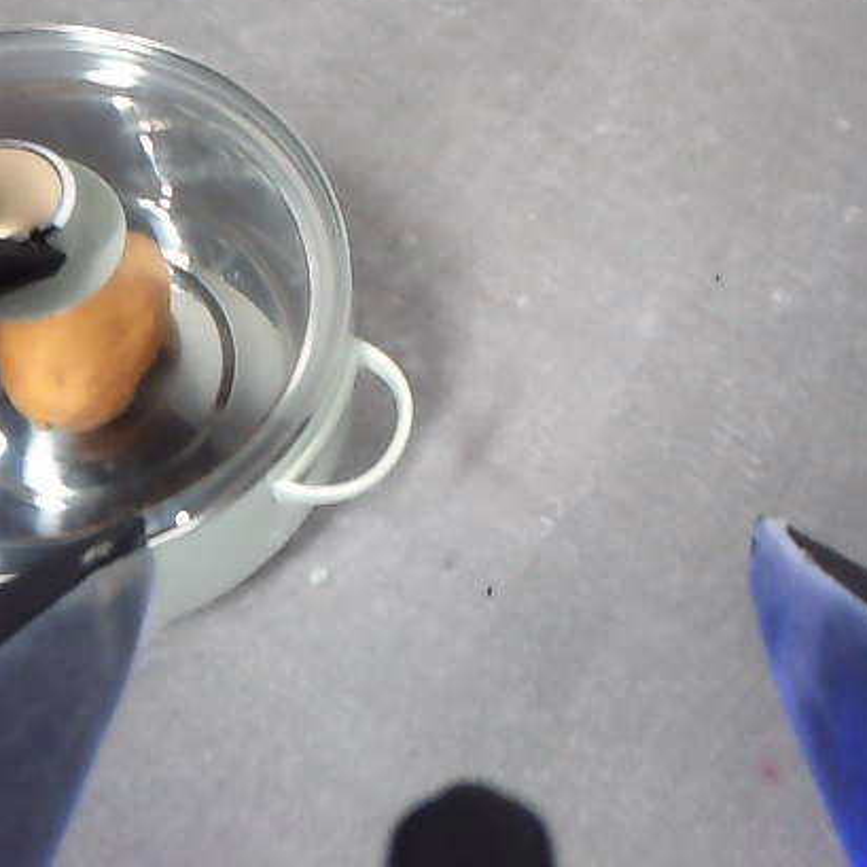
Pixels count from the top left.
Q1. distance left right from fingers to the potato?
A1. left: 15.7 cm

Q2. How far must the jaws travel forward to reach the level of the potato?
A2. 25.2 cm

